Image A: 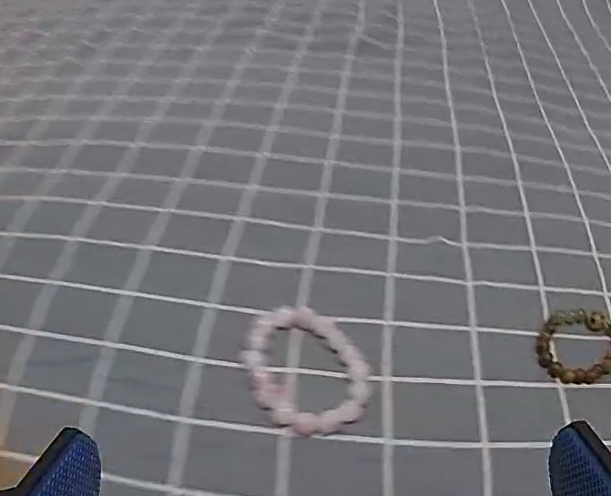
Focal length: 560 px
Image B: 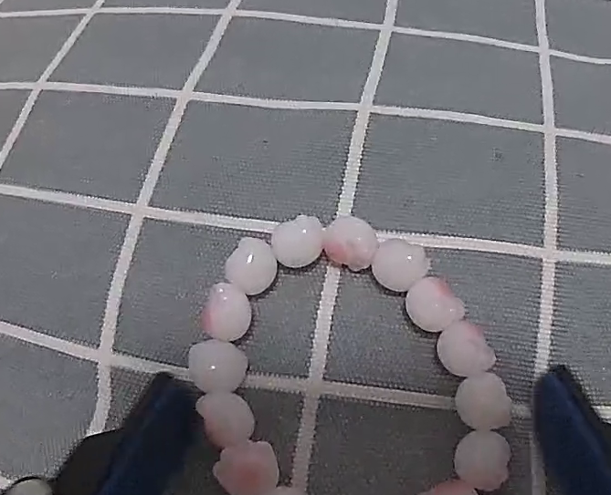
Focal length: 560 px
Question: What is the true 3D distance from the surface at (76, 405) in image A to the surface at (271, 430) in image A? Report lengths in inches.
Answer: about 4.0 inches

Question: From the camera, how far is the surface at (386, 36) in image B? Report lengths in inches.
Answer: about 6.2 inches

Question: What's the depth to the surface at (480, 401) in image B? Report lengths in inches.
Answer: about 4.0 inches

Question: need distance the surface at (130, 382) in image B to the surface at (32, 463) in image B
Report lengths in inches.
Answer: about 1.2 inches

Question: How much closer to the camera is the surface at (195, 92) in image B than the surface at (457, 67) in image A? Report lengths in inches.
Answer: 15.7 inches

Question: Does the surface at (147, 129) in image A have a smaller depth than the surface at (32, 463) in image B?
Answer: nope

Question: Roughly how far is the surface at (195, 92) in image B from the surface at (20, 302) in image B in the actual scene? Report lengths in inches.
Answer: about 2.9 inches

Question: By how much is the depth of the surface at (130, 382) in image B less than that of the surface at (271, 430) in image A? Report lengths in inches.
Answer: 5.7 inches

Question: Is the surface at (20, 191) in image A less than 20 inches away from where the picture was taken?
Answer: yep

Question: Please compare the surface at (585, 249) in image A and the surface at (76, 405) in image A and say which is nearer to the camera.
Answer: the surface at (76, 405) in image A

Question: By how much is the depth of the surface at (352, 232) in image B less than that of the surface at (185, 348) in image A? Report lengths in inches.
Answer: 6.6 inches

